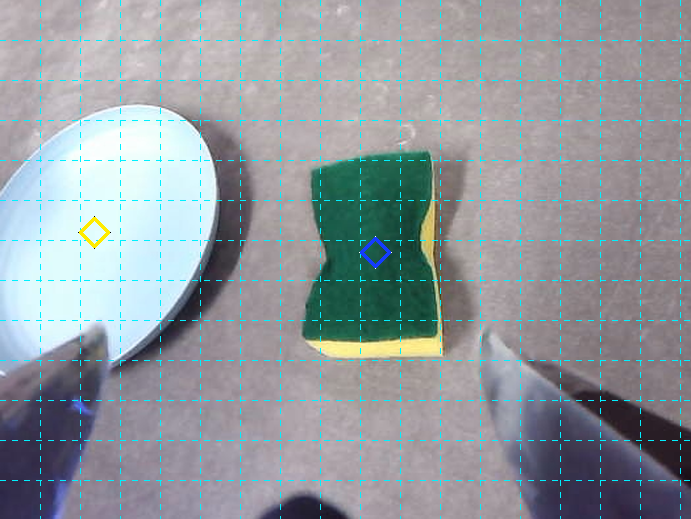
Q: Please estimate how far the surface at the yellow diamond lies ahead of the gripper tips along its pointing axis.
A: 27.4 centimeters.
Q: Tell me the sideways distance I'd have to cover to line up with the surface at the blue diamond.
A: 4.1 centimeters to the right.
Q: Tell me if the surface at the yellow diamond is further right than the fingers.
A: No.
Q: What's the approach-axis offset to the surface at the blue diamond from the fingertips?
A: 15.6 centimeters.
